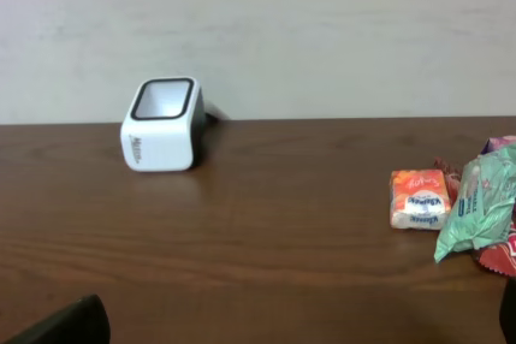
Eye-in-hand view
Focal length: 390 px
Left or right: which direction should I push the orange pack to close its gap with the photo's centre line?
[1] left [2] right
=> 1
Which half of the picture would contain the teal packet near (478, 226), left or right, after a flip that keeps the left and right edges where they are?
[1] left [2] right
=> 2
